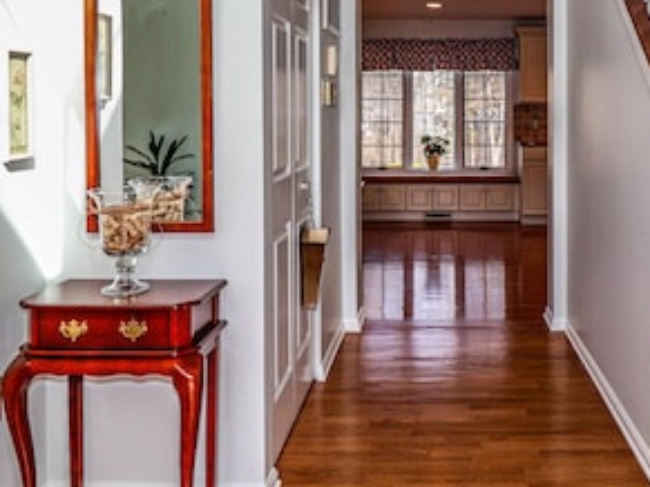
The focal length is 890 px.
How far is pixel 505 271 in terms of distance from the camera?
7.25 m

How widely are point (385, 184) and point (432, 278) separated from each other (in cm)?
368

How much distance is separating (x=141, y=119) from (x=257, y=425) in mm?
1075

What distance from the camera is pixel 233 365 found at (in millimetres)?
3047

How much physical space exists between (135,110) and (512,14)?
25.2 ft

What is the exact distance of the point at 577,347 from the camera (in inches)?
183

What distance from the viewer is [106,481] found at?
309 cm

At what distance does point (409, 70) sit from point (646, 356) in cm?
774

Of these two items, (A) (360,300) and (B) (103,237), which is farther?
(A) (360,300)

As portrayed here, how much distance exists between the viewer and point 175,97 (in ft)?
9.71

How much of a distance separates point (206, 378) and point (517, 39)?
8.16 metres

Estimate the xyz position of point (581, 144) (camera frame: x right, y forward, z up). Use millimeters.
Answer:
(1342, 4515, 516)

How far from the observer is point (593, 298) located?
4.20m

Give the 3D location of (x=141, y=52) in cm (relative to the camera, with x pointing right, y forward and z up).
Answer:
(-59, 296, 63)

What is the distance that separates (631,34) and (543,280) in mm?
3752

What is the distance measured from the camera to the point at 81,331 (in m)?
2.64

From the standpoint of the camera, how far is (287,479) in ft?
10.6

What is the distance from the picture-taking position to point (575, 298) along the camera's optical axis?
481cm

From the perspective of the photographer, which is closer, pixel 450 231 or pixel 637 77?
pixel 637 77

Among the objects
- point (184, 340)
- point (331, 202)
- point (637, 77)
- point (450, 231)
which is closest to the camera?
point (184, 340)

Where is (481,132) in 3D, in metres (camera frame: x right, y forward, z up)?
(1.88, 10.51, 1.33)

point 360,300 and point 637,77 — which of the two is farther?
point 360,300

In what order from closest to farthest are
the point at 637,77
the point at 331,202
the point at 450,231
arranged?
the point at 637,77, the point at 331,202, the point at 450,231
